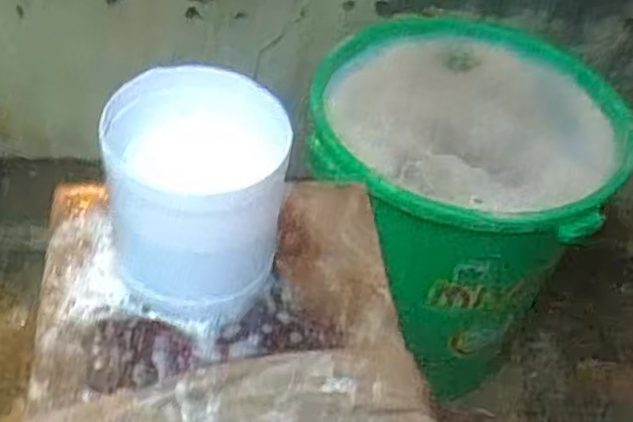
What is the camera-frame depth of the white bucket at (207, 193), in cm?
66.1
